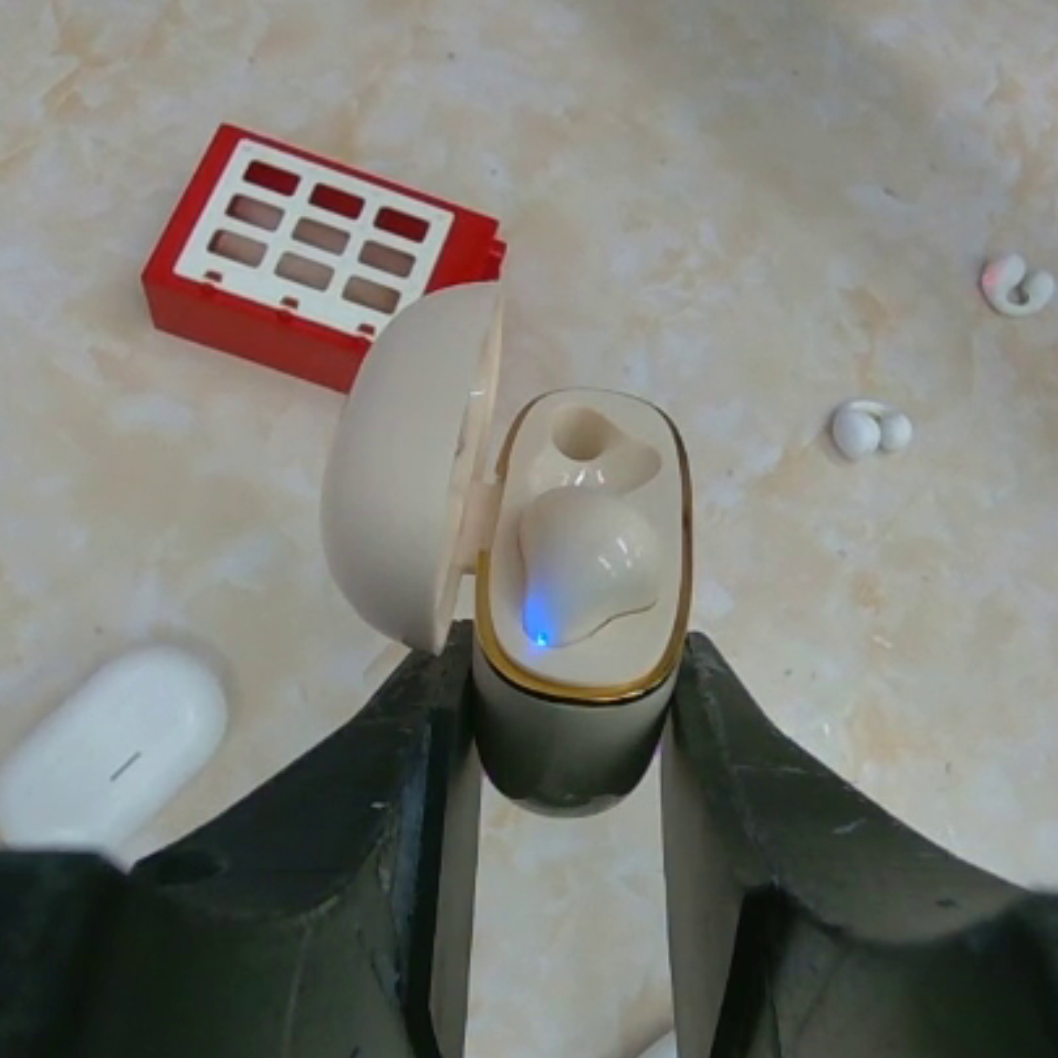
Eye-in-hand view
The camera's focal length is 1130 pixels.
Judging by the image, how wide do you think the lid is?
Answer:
It's about 0.017 m across.
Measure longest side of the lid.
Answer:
That's around 0.038 m.
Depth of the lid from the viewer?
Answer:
Roughly 0.114 m.
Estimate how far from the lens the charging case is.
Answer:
It's about 0.113 m away.
